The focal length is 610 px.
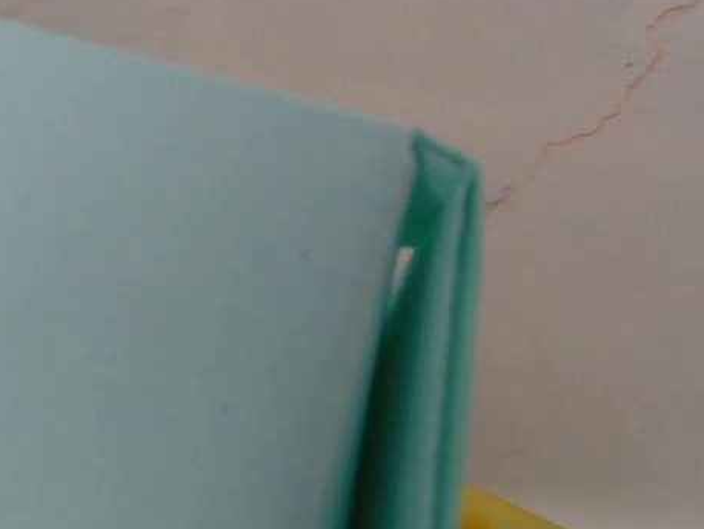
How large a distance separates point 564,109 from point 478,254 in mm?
37

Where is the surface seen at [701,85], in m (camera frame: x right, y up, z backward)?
(0.074, 0.038, -0.133)

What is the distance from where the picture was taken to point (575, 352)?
127mm

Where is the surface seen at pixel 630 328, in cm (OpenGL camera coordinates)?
(5.7, -1.3, -12.7)

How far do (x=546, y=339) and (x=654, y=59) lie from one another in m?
0.065

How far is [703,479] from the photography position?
0.124 meters

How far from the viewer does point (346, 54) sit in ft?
0.445

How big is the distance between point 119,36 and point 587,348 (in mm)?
125

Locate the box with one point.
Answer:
(99, 354)

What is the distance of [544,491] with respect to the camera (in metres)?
0.124

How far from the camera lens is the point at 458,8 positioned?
13.6cm

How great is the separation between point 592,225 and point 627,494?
2.15 inches

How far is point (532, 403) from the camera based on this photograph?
0.414 ft

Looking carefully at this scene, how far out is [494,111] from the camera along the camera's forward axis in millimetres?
133

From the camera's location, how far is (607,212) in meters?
0.130
